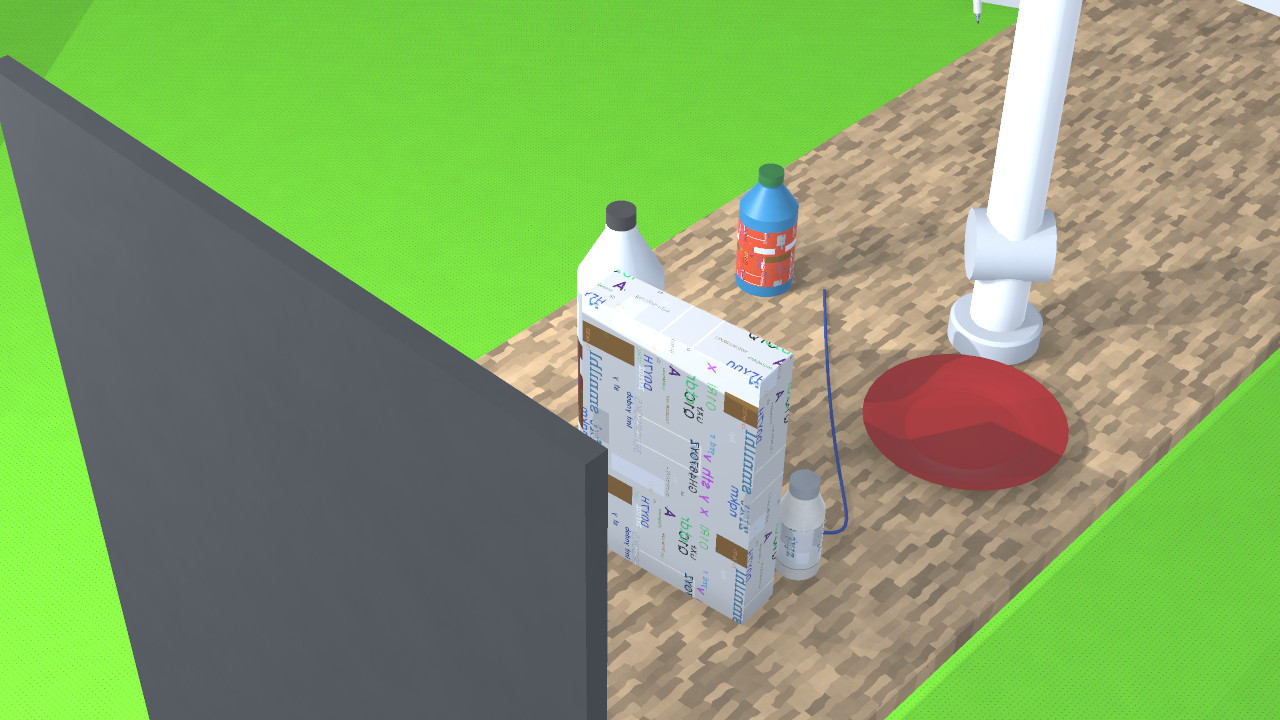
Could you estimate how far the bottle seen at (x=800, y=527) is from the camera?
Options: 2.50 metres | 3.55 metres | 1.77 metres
1.77 metres
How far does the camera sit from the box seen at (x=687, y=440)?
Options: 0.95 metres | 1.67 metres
1.67 metres
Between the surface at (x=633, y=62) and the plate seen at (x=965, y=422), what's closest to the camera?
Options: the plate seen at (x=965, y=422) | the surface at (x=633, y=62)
the plate seen at (x=965, y=422)
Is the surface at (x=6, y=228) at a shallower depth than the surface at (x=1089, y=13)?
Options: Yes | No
No
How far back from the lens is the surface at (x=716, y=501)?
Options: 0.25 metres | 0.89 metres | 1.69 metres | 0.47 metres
1.69 metres
